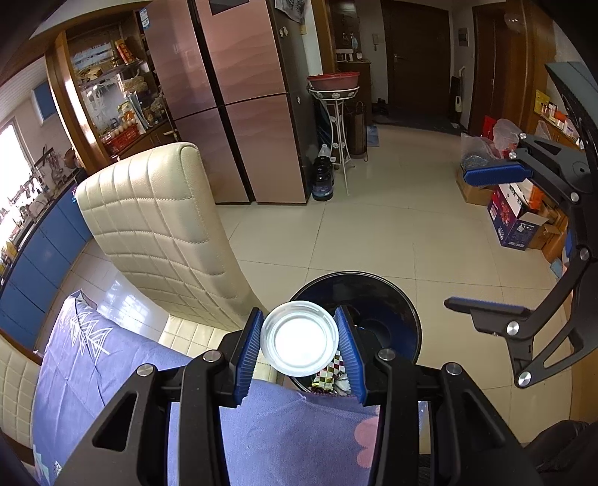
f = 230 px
What is the Euclidean distance between the spot at pixel 165,92 and the spot at pixel 287,161?
[a] 98 cm [b] 46 cm
[a] 98 cm
closer one? the spot at pixel 337,160 / the spot at pixel 165,92
[a] the spot at pixel 165,92 [b] the spot at pixel 337,160
[a] the spot at pixel 165,92
How far is the spot at pixel 263,107 from where the picture was taken?
[a] 156 cm [b] 107 cm
[b] 107 cm
How far away from the viewer does the spot at pixel 294,448 sit?
[a] 17 cm [b] 8 cm
[a] 17 cm
what depth is the spot at pixel 447,85 at
[a] 216 cm [b] 101 cm [c] 461 cm
[a] 216 cm
Work out how much farther the spot at pixel 351,132 lies from the camera than the spot at pixel 287,161 does.
[a] 69 cm [b] 130 cm [c] 36 cm [d] 245 cm
[c] 36 cm
How much distance lies between the spot at pixel 337,160 and the spot at pixel 263,107, point to point?
[a] 25 cm [b] 80 cm [c] 14 cm [d] 44 cm
[b] 80 cm
